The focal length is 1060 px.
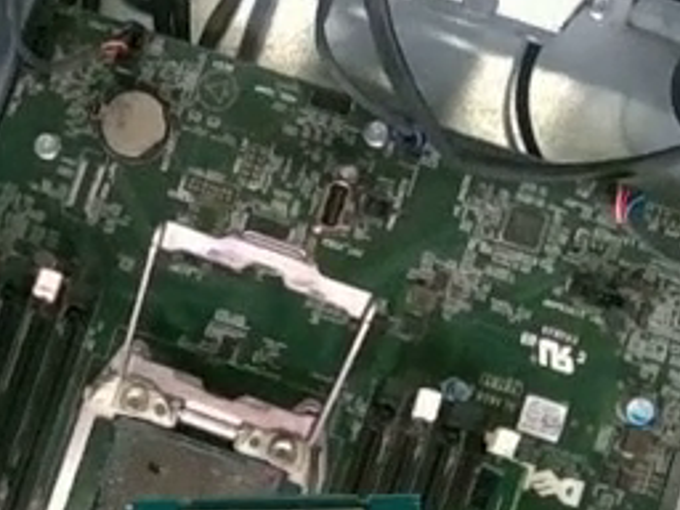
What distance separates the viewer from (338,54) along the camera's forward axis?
0.340m

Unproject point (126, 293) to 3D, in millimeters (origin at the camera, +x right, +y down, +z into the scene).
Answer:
(-65, 12, 316)

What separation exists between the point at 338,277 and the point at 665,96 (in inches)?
4.81

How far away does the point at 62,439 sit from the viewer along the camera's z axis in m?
0.310

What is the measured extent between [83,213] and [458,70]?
128 mm

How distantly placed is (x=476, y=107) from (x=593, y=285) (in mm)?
67

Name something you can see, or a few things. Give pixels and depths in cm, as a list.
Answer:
- cpu cover (224, 394): 31.4 cm

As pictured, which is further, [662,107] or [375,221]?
[662,107]

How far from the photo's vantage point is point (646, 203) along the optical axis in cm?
33.2

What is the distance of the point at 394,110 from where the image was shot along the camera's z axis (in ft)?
1.076

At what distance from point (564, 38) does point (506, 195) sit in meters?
0.058

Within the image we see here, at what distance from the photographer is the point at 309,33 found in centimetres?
34.1

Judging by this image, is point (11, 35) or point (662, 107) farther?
point (662, 107)

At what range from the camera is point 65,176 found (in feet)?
1.037

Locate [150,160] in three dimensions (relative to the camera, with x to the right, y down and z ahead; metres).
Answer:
(-0.058, -0.029, 0.319)

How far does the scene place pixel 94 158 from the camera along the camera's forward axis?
31.7cm

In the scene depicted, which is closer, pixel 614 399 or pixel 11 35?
pixel 11 35

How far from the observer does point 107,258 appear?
12.43 inches
